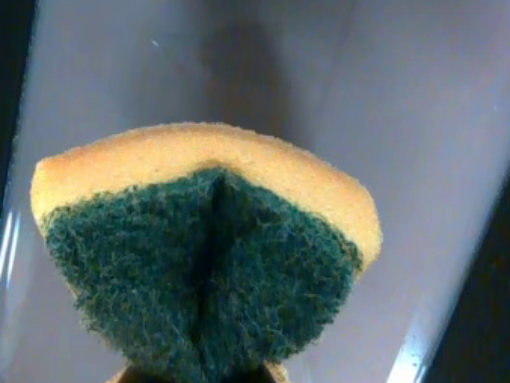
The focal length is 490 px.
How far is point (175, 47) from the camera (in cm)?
16.8
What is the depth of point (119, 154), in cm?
8.0
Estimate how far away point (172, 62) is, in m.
0.169
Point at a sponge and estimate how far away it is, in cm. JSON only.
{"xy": [213, 235], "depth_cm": 8.0}
